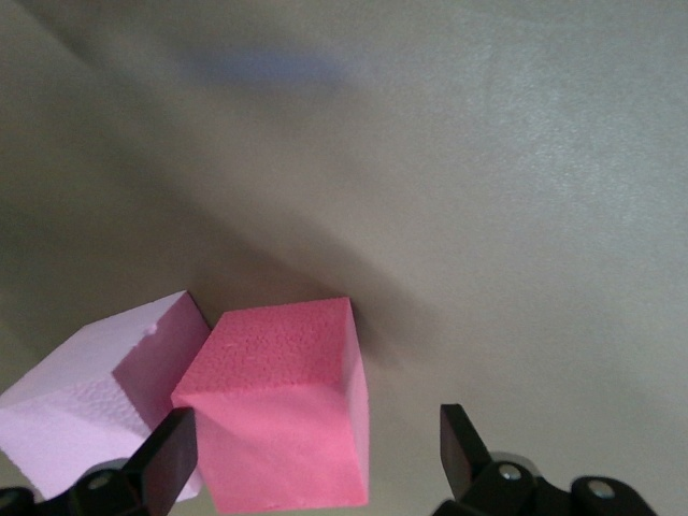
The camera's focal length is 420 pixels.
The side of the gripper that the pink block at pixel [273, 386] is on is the left.
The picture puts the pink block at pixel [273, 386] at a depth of six inches.
